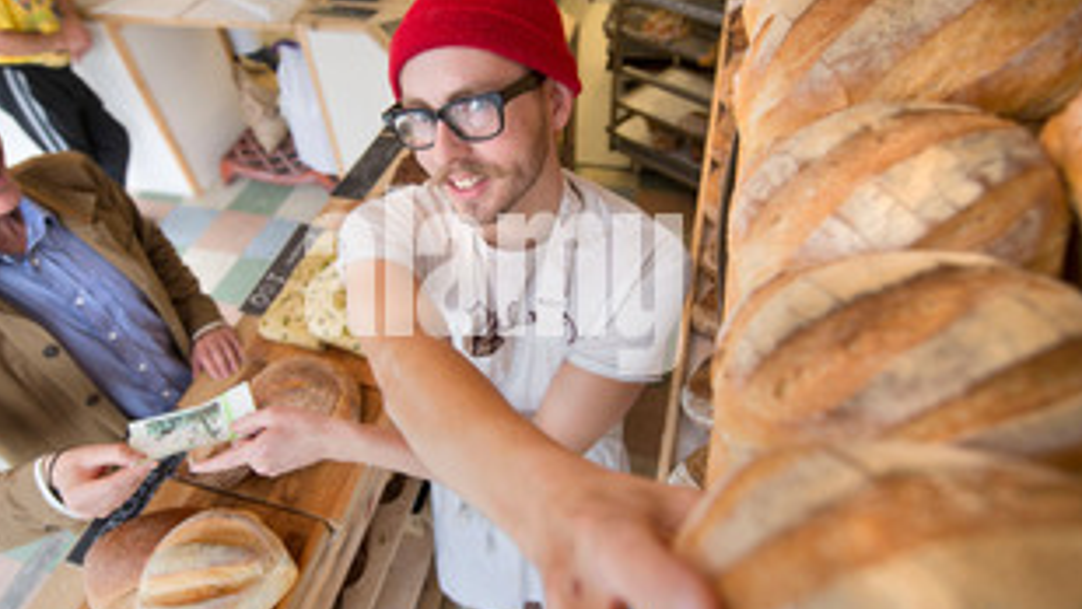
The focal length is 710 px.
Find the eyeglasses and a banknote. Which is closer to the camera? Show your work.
Eyeglasses: at (456, 117), depth ~ 62.9 cm
Banknote: at (190, 425), depth ~ 75.1 cm
Depths: 62.9 < 75.1
Closer to the camera: eyeglasses
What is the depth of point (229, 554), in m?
0.663
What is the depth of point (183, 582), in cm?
64.4
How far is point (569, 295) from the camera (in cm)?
72.6
